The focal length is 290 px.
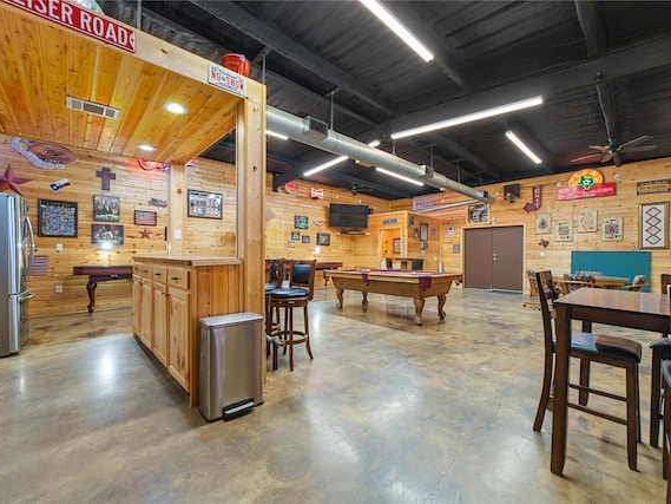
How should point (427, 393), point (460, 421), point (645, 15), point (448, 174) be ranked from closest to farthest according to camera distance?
1. point (460, 421)
2. point (427, 393)
3. point (645, 15)
4. point (448, 174)

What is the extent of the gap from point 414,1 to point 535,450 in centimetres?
394

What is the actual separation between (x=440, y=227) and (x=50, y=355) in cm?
1147

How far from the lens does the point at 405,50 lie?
11.8 ft

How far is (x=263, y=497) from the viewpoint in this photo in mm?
1392

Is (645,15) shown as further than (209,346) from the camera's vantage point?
Yes

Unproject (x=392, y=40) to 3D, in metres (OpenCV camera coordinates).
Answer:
(0.68, -2.52, 3.45)

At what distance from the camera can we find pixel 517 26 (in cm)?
319

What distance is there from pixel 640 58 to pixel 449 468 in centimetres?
472

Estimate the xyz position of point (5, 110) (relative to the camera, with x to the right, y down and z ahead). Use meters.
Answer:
(-3.14, -1.35, 2.84)

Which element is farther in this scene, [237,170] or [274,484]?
[237,170]

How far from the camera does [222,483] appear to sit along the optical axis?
1.49 meters

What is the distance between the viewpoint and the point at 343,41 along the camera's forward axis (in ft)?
11.4

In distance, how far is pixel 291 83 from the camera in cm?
423

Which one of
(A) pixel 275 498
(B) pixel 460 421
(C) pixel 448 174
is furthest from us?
(C) pixel 448 174

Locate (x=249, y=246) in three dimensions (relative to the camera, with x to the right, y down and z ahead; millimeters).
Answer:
(-724, -50, 2469)

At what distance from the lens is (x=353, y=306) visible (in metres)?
6.45

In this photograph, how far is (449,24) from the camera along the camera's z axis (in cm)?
321

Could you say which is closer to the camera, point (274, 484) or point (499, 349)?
point (274, 484)

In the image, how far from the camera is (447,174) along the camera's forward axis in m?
9.17

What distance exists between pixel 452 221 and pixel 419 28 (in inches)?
359

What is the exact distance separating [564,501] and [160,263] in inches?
130

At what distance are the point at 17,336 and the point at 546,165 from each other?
34.4ft
